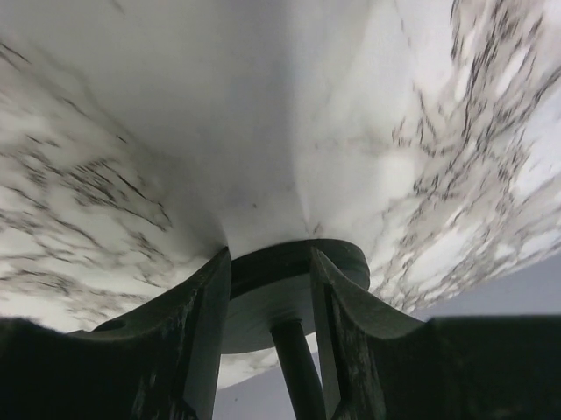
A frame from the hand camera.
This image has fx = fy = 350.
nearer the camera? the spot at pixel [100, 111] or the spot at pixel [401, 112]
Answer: the spot at pixel [100, 111]
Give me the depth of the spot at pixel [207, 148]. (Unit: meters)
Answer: 0.099 metres
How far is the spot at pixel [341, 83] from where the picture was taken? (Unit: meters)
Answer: 0.095 metres
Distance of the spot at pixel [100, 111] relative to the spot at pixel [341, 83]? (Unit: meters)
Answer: 0.062 metres
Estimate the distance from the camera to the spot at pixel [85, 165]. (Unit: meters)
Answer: 0.091 metres
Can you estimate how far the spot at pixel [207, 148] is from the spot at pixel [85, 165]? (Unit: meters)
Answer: 0.032 metres
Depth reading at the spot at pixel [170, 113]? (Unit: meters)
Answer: 0.086 metres
